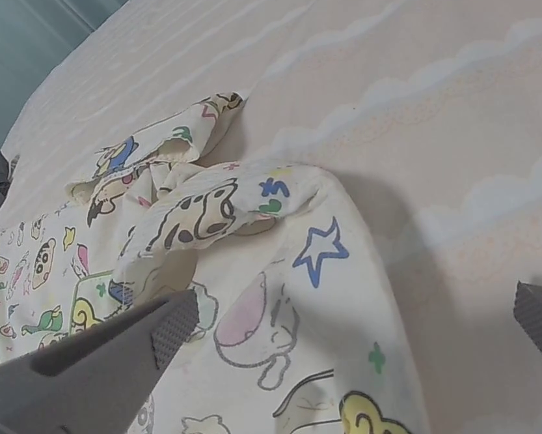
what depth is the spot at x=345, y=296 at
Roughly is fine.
Estimated at 10 cm.
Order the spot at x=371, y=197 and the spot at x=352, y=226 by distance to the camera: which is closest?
The spot at x=352, y=226 is nearer.
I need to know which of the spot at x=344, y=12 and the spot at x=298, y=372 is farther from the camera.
The spot at x=344, y=12 is further.
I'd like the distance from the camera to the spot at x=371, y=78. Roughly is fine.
I'd estimate 17 cm.
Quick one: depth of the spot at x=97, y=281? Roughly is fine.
20 cm or so.
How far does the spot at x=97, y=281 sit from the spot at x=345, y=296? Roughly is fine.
About 16 cm.
